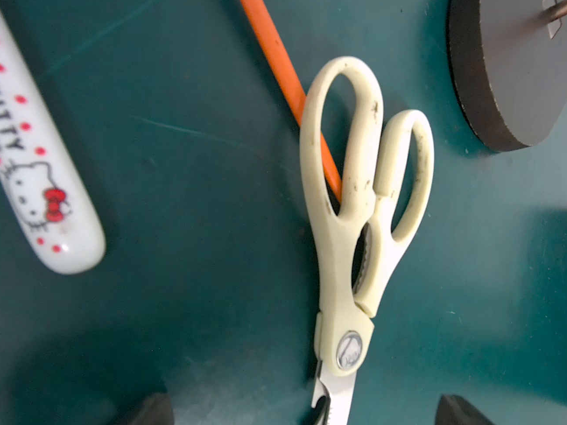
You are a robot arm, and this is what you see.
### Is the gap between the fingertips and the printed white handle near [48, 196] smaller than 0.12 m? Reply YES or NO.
YES.

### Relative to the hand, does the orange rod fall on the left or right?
Left.

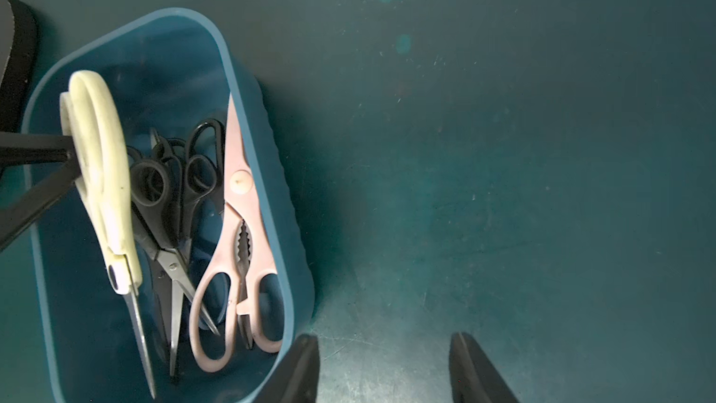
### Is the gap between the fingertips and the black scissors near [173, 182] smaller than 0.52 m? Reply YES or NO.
YES.

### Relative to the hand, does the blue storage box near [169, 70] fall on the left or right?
Left.

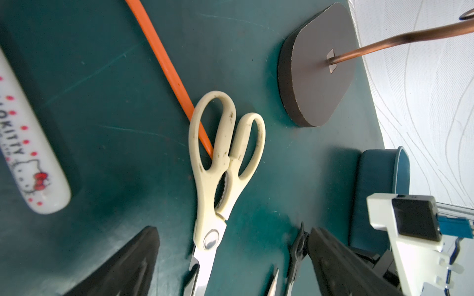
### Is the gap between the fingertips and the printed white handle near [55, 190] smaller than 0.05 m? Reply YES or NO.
NO.

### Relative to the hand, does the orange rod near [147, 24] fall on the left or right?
Left.

